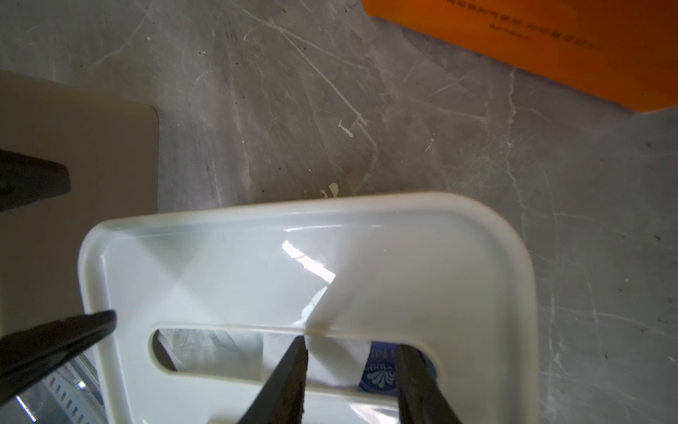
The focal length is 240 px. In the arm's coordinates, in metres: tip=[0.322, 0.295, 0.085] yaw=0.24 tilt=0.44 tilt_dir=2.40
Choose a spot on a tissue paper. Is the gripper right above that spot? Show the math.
Tissue paper: pixel (334, 361)
Spot straight below the gripper: (351, 338)
Gap right in the picture: about -0.008 m
Gap up in the picture: about -0.012 m
Picture right, in the arm's axes = (cos(yaw), sin(yaw)) = (cos(0.24), sin(0.24)) = (0.971, 0.238)
Picture up, in the arm's axes = (-sin(yaw), cos(yaw)) = (-0.238, 0.971)
Move = gap right * picture right + gap up * picture up = -0.008 * (0.971, 0.238) + (-0.012) * (-0.238, 0.971) = (-0.005, -0.014) m
Goal = tip + move = (0.322, 0.295) + (-0.005, -0.014) = (0.317, 0.281) m
Length of the move = sqrt((-0.005)^2 + (-0.014)^2) = 0.015 m
Lined up (within 0.02 m)? 0.015 < 0.02, so yes
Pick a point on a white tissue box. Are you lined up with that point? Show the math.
White tissue box: pixel (256, 265)
Spot straight below the gripper: (351, 338)
Gap right in the picture: about -0.043 m
Gap up in the picture: about 0.028 m
Picture right, in the arm's axes = (cos(yaw), sin(yaw)) = (cos(0.24), sin(0.24)) = (0.971, 0.238)
Picture up, in the arm's axes = (-sin(yaw), cos(yaw)) = (-0.238, 0.971)
Move = gap right * picture right + gap up * picture up = -0.043 * (0.971, 0.238) + 0.028 * (-0.238, 0.971) = (-0.048, 0.017) m
Goal = tip + move = (0.322, 0.295) + (-0.048, 0.017) = (0.274, 0.312) m
Length of the move = sqrt((-0.048)^2 + 0.017^2) = 0.051 m
Lined up (within 0.02 m)? 0.051 >= 0.02, so no
